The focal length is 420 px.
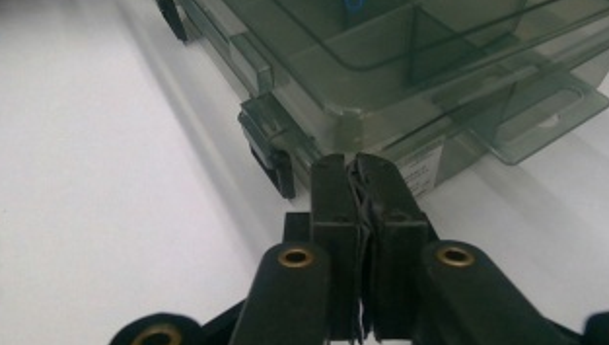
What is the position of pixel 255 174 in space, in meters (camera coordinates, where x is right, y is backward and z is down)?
(-0.019, -0.166, 0.001)

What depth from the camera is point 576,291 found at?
12.6 centimetres

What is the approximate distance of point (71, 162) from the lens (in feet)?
0.596

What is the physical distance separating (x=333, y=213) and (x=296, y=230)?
0.034ft

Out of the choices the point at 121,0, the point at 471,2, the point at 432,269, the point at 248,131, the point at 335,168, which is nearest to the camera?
the point at 432,269

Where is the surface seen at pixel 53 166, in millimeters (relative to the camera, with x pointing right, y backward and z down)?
(-107, -181, -3)

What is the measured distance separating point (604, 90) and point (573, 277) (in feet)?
0.292

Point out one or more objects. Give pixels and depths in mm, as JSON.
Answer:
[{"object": "latch", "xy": [271, 149], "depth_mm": 134}, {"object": "box", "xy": [417, 16], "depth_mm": 151}]

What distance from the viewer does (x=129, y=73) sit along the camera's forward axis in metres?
0.214

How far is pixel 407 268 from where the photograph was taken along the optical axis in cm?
7.4

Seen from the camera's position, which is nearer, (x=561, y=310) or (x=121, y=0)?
(x=561, y=310)

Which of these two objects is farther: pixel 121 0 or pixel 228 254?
pixel 121 0

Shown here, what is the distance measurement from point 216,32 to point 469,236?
12.1cm

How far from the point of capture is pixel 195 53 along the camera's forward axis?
0.711 feet

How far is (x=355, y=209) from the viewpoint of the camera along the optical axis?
0.078 m

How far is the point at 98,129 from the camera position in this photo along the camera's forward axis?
192 mm

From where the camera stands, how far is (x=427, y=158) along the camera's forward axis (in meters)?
0.127

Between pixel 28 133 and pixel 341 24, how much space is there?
0.502ft
